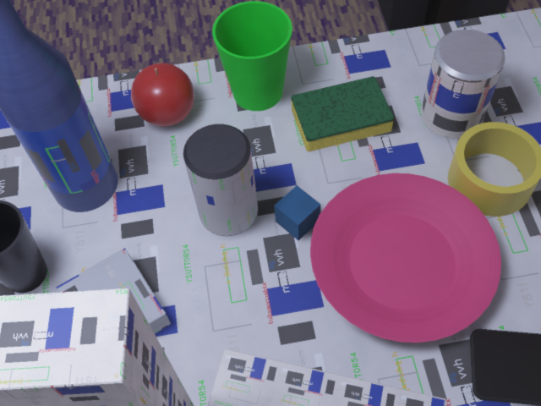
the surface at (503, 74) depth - 83.6 centimetres.
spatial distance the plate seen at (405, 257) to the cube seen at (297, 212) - 12.4 centimetres.
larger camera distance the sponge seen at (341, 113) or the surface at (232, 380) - The sponge seen at (341, 113).
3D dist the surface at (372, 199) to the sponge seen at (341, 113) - 11.4 centimetres.
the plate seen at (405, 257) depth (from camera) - 70.7 centimetres.
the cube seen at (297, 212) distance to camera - 70.6 centimetres.
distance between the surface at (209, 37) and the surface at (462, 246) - 149.1 centimetres.
